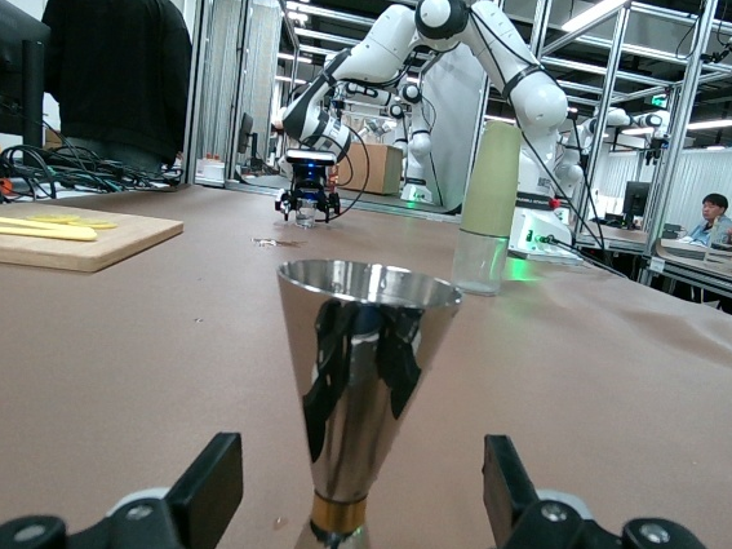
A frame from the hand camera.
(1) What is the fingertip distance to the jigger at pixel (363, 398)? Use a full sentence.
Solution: The straight-line distance between the gripper tips and the jigger at pixel (363, 398) is 60 millimetres.
